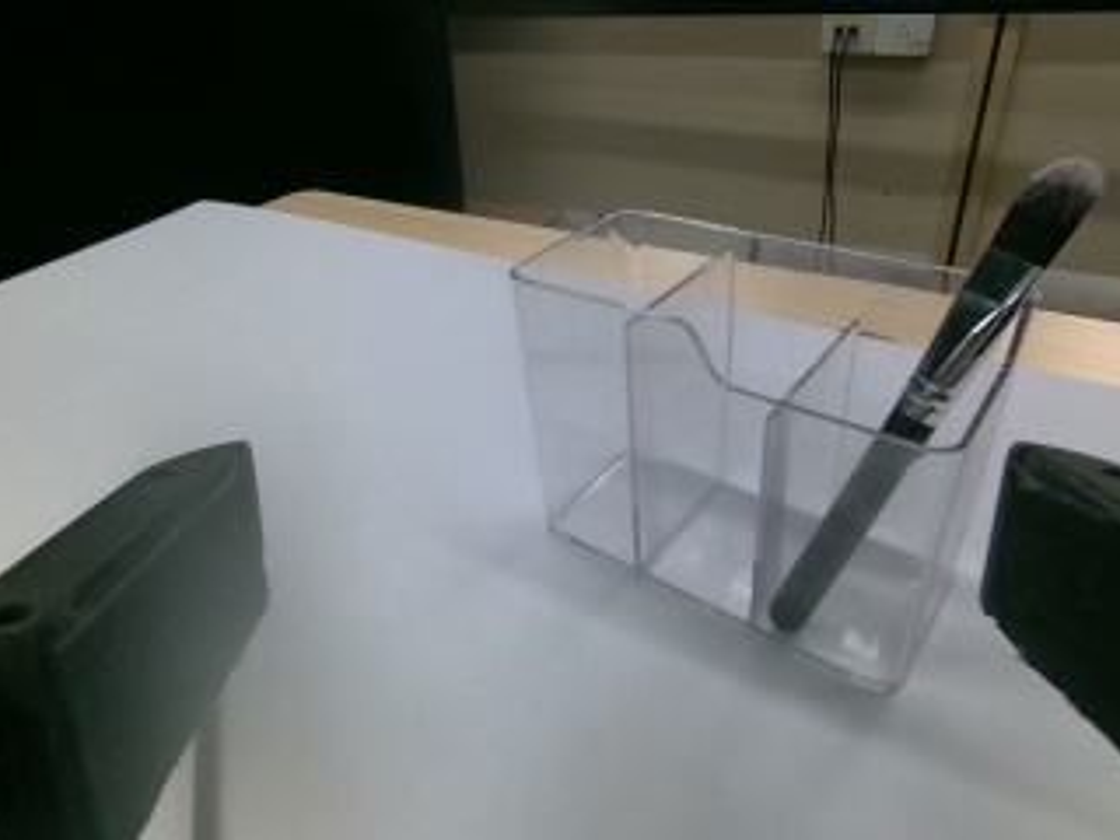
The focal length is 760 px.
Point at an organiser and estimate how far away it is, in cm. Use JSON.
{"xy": [712, 400], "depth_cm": 19.3}
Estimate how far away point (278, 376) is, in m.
0.386
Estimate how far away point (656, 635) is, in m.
0.233
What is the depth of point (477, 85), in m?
1.670
